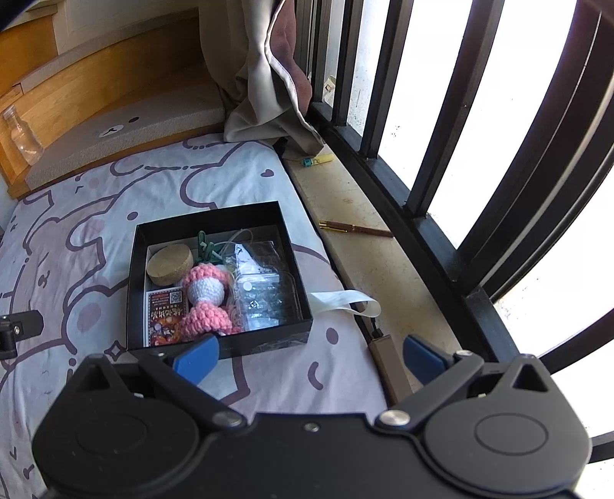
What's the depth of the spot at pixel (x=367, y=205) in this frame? Approx. 21.8 in
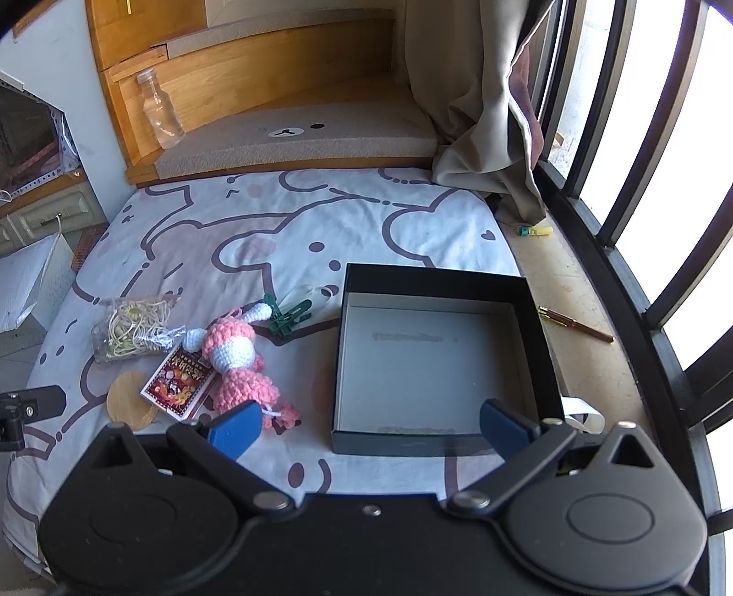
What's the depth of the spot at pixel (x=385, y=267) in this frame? Approx. 13.4 in
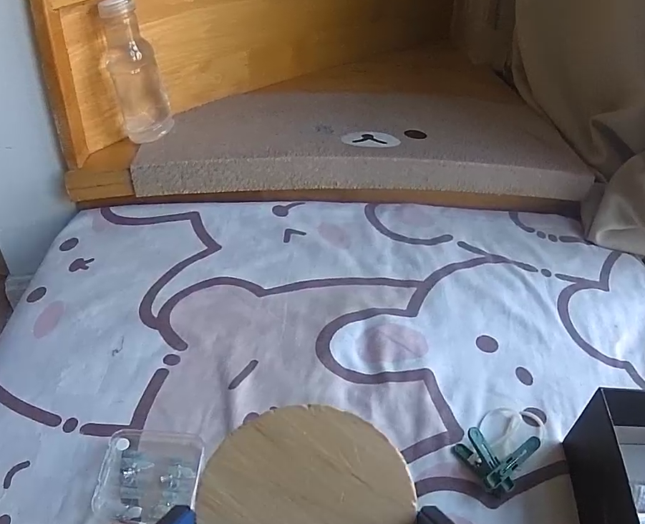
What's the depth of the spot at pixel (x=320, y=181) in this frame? Approx. 23.5 in
